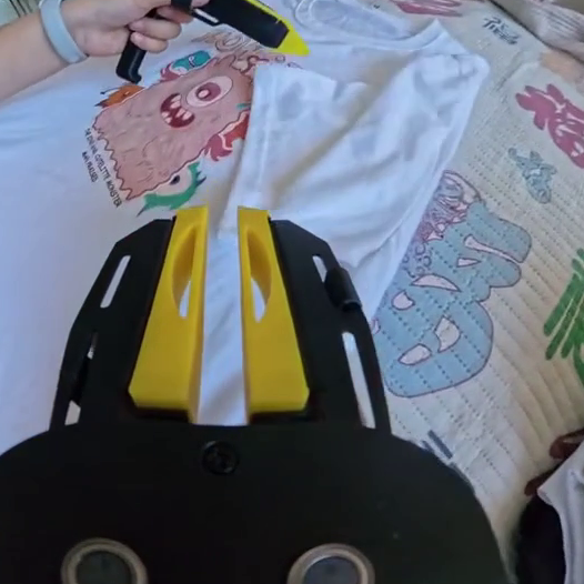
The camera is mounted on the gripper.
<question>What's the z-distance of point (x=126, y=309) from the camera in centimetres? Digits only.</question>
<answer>7.3</answer>
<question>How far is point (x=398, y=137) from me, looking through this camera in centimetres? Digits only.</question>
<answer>24.3</answer>
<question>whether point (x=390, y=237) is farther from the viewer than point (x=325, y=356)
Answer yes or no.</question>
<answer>Yes</answer>
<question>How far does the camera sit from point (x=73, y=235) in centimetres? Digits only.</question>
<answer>21.3</answer>
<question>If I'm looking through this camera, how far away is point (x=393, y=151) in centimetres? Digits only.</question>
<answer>23.8</answer>
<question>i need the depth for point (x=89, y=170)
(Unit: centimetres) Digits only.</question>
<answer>23.1</answer>
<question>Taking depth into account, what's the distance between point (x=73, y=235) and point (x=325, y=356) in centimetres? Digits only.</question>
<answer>23.9</answer>
